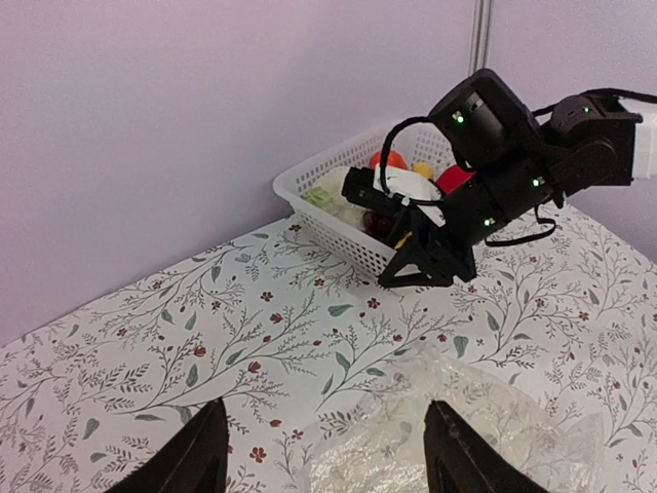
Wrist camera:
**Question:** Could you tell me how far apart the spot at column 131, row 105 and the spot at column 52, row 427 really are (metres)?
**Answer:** ~0.419 metres

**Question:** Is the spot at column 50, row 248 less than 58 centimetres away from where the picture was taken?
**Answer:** yes

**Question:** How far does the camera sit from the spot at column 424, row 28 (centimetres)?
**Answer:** ~56.2 centimetres

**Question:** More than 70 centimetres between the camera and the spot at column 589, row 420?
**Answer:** no

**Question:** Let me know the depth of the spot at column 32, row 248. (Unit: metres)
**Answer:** ~0.365 metres

